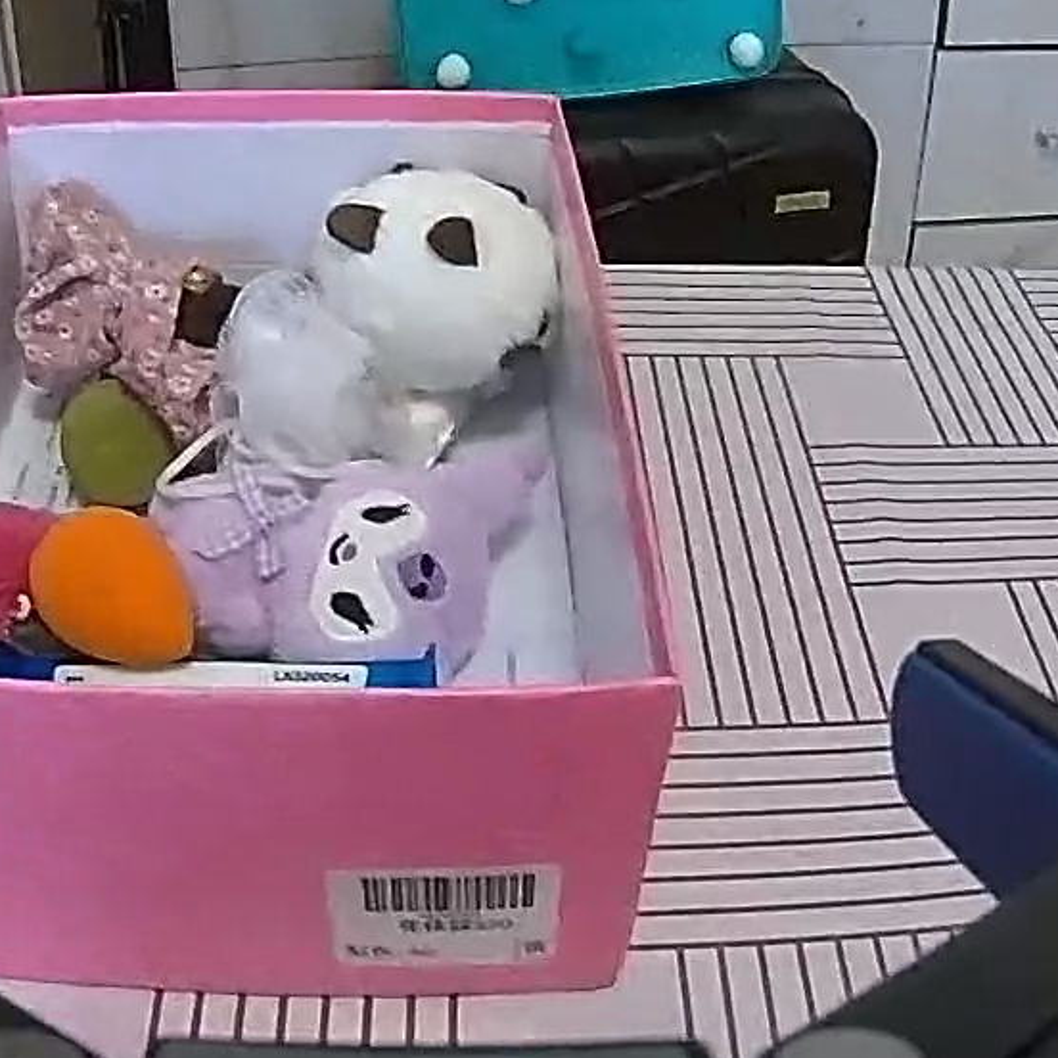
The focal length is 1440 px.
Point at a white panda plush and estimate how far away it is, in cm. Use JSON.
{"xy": [437, 267], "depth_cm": 45.6}
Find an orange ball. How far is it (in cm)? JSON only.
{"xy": [108, 587], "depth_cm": 37.2}
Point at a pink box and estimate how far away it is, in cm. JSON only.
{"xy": [140, 836], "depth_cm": 27.9}
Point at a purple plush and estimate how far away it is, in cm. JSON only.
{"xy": [374, 560], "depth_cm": 39.5}
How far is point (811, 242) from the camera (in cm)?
111.1
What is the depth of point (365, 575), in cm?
39.2
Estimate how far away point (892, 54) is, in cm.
128.0
